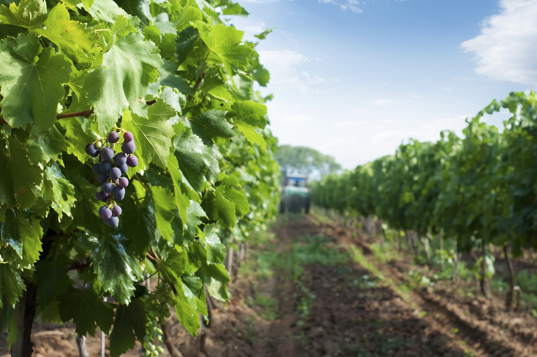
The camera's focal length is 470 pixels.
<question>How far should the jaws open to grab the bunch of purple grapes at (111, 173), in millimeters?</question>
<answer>65 millimeters</answer>
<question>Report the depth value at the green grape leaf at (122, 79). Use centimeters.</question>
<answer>68.7 centimeters</answer>
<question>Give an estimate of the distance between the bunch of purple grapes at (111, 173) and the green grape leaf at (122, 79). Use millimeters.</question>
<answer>138 millimeters</answer>
